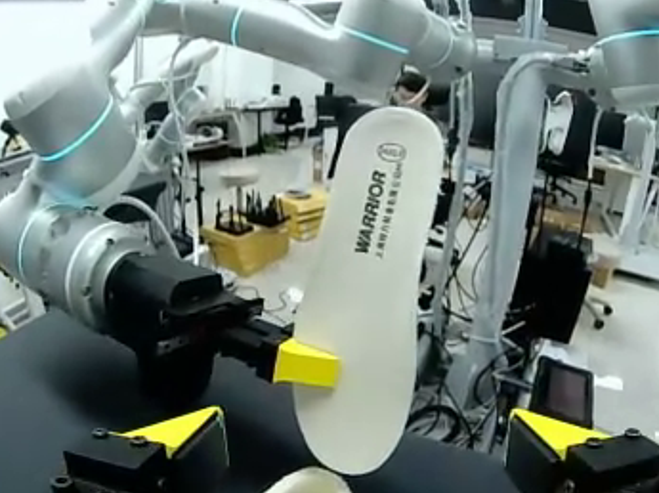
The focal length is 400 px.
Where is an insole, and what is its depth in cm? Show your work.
Pixel: (365, 285)
Edges: (305, 282), (417, 297)
Apparent span = √((417 − 305)² + (297 − 282)²) = 113 px
True span ≈ 7.2 cm
Distance from the camera = focal length × true span ÷ apparent span = 400 × 7.2 ÷ 113 = 25.5 cm
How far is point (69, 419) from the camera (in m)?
0.337
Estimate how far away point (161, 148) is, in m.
1.680
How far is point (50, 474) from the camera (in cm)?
26.6
